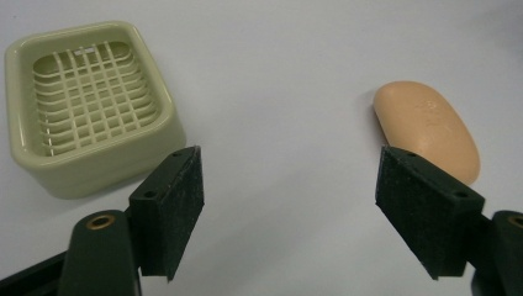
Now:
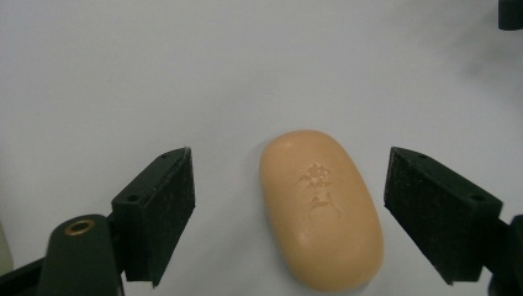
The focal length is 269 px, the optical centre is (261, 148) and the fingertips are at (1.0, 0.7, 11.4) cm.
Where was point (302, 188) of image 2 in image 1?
[418, 112]
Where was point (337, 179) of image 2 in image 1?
[443, 111]
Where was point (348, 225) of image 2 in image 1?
[455, 140]
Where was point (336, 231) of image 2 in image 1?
[446, 142]
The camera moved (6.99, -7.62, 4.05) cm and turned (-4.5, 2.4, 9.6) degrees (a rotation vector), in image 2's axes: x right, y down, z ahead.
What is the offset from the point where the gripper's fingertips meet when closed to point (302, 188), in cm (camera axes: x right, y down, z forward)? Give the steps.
Match in image 1: (418, 112)
Lens distortion: small
With the camera's turn undone = (418, 112) rotated by (4.5, -2.4, -9.6) degrees = (396, 67)
Shift in y = 67 - 188 = -121 px
Pixels from centre = 67 - 148 = -81 px
Depth = (focal length * move down - pixels from centre * move ahead) / shift = (269 * (-7.62) - (-81) * 4.05) / (-121) = (-2049.78 - (-328.05)) / (-121) = -1721.73 / (-121) = 14.2 cm
Right of the camera = (x - centre x) * depth / focal length = (302 - 261) * 14.2 / 269 = 2.2 cm
Down from the camera = (y - centre y) * depth / focal length = (188 - 148) * 14.2 / 269 = 2.1 cm
Offset = (right, down, depth) - fingertips = (2.2, 2.1, 14.2) - (1.0, 0.7, 11.4) = (1.2, 1.4, 2.8) cm
Between the fingers? no
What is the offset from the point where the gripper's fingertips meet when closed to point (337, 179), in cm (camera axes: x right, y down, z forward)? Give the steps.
Match in image 1: (443, 111)
Lens distortion: small
With the camera's turn undone = (443, 111) rotated by (4.5, -2.4, -9.6) degrees = (420, 62)
Shift in y = 62 - 179 = -117 px
Pixels from centre = 62 - 148 = -86 px
Depth = (focal length * move down - pixels from centre * move ahead) / shift = (269 * (-7.62) - (-86) * 4.05) / (-117) = (-2049.78 - (-348.3)) / (-117) = -1701.48 / (-117) = 14.5 cm
Right of the camera = (x - centre x) * depth / focal length = (337 - 261) * 14.5 / 269 = 4.1 cm
Down from the camera = (y - centre y) * depth / focal length = (179 - 148) * 14.5 / 269 = 1.7 cm
Offset = (right, down, depth) - fingertips = (4.1, 1.7, 14.5) - (1.0, 0.7, 11.4) = (3.1, 1.0, 3.1) cm
Between the fingers? no
